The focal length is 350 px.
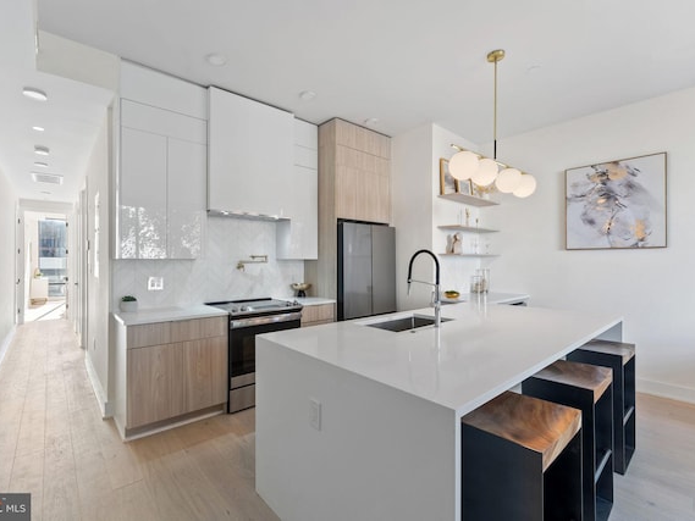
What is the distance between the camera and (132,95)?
2.59 m

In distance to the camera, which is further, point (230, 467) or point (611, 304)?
point (611, 304)

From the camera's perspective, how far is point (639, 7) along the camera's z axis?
85.4 inches

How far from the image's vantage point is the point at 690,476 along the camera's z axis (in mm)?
2120

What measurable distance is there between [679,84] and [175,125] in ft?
14.5

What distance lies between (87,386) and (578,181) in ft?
18.4

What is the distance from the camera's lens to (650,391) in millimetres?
3450

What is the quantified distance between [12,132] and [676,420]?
6.53 meters

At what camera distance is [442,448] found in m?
0.99

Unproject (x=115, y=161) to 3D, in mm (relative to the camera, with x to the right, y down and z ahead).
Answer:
(-1758, -748, 2557)

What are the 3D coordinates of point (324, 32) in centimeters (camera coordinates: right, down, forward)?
(-16, -155, 233)

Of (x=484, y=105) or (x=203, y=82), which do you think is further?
(x=484, y=105)

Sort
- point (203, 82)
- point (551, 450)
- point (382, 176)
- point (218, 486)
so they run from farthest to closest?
1. point (382, 176)
2. point (203, 82)
3. point (218, 486)
4. point (551, 450)

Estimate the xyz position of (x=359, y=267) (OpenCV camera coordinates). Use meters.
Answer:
(0.13, 0.08, 3.79)

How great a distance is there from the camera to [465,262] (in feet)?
15.0

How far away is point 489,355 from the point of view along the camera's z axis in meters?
1.47

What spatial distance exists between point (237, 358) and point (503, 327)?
2.06m

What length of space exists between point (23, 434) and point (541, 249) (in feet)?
17.0

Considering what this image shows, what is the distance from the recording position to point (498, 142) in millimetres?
4553

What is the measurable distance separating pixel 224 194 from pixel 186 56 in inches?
41.8

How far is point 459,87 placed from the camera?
312 cm

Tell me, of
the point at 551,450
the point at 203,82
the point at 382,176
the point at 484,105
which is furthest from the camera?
the point at 382,176
